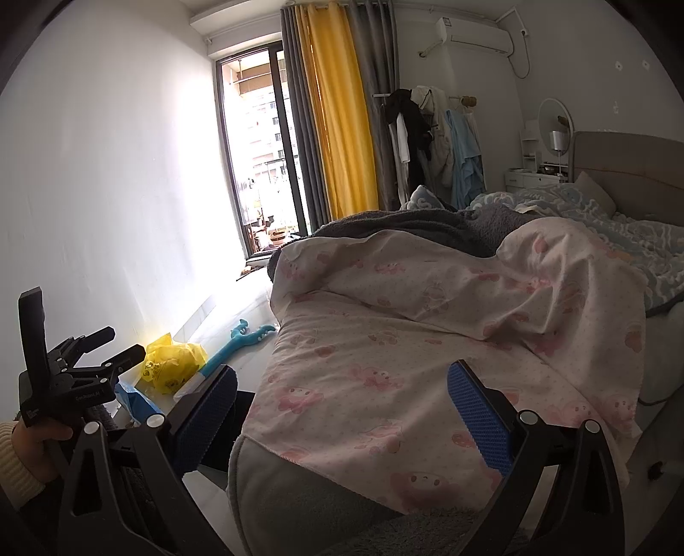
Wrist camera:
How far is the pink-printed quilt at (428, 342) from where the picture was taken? 15.6 inches or so.
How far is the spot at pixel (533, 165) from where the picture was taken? 72.7 inches or so.
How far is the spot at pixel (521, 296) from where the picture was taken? 13.0 inches or so.
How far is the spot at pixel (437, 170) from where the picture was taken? 78.7 inches or so.
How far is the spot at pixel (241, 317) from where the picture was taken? 62.3 inches or so.
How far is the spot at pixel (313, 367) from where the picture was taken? 14.5 inches or so.
